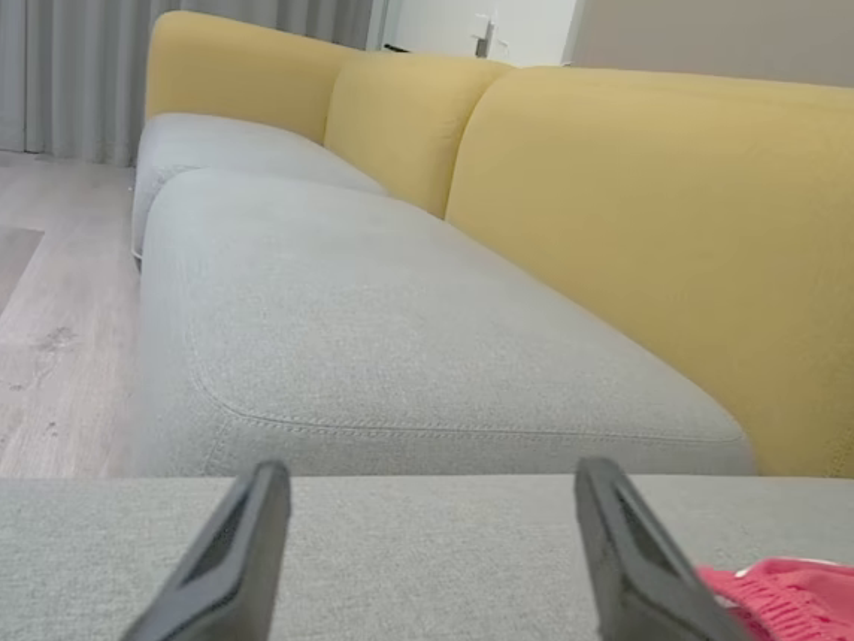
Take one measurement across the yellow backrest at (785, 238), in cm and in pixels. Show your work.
Actual span ~ 41.6 cm
Endpoints: (755, 451), (807, 87)
Span in pixels = sqrt((807 - 755)**2 + (451 - 87)**2) = 368 px
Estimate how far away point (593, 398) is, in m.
0.659
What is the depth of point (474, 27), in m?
2.207
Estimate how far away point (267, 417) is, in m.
0.537
